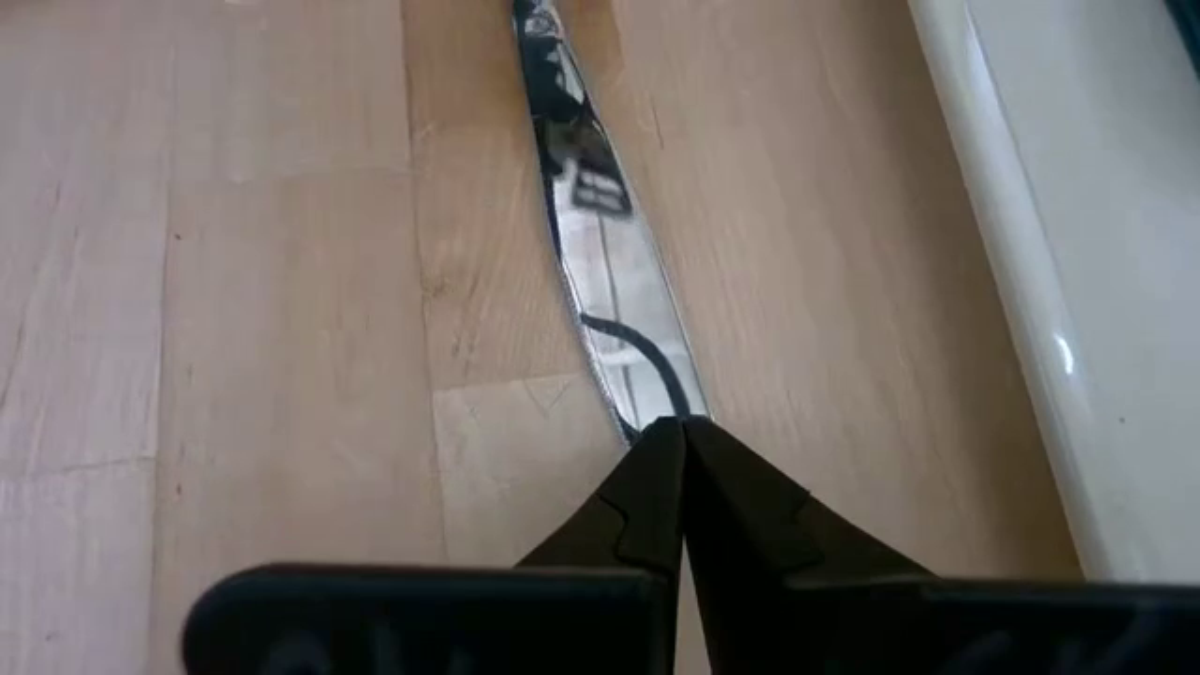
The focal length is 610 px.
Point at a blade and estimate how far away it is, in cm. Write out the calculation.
Position in the image: (614, 280)
Opposite edges: (549, 227), (635, 199)
Span in pixels = sqrt((635 - 549)^2 + (227 - 199)^2) = 90 px
Physical span ≈ 1.5 cm
Depth = focal length * physical span / span in pixels = 610 * 1.5 / 90 = 10.2 cm
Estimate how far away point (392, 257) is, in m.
0.095
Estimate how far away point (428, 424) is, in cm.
9.0
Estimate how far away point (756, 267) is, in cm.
10.2
